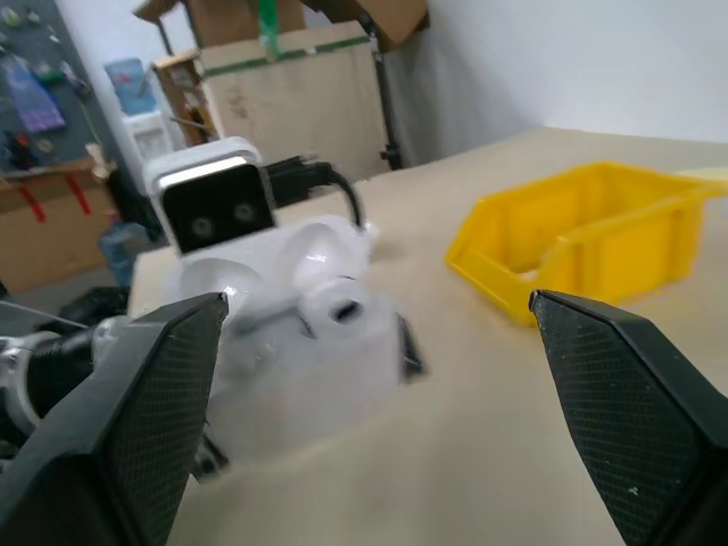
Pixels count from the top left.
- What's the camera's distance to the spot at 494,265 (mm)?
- 371 millimetres.
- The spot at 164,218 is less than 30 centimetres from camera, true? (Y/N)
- Y.
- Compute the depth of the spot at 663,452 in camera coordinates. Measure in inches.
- 2.4 inches.
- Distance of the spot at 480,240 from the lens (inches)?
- 16.8 inches.
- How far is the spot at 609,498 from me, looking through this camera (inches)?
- 2.9 inches.
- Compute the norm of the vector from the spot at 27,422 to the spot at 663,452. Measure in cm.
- 31.1 centimetres.
